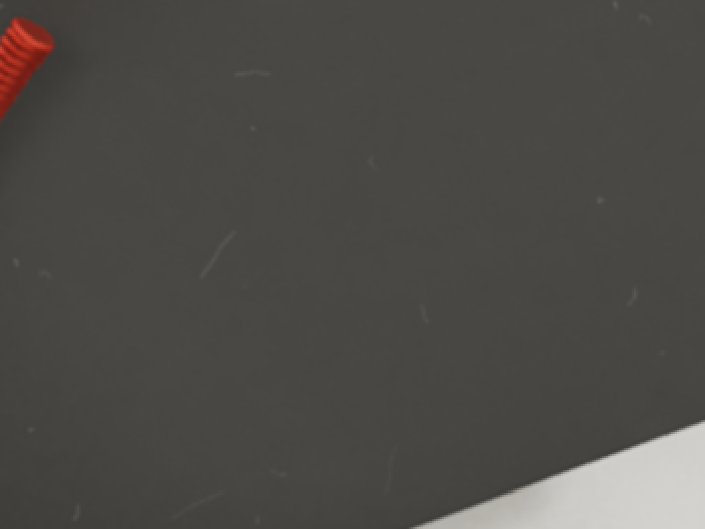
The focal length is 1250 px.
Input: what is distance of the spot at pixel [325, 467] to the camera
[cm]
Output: ~12.8 centimeters
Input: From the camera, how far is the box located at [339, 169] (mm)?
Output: ~117 millimeters
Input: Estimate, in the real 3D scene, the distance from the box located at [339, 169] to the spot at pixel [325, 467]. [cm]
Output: ~3.1 centimeters
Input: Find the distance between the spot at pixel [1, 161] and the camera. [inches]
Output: ~4.7 inches
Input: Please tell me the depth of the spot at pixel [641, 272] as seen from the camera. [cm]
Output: ~11.7 centimeters
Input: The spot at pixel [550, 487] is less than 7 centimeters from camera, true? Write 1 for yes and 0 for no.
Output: 0
